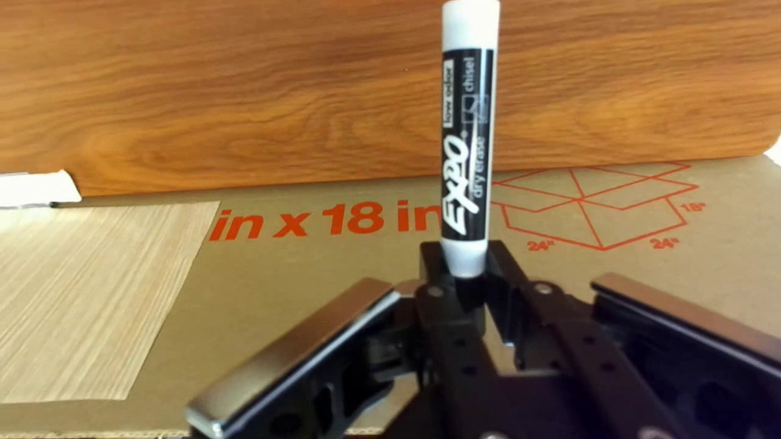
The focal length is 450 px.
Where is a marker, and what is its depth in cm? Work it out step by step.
Position in the image: (468, 144)
Edge pixels: (442, 139), (493, 139)
Span in the image = 493 - 442 = 51 px
True span ≈ 1.6 cm
Depth = focal length * true span / span in the image = 450 * 1.6 / 51 = 14.1 cm
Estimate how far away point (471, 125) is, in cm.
13.6
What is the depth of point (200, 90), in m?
0.27
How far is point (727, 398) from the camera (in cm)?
10.0
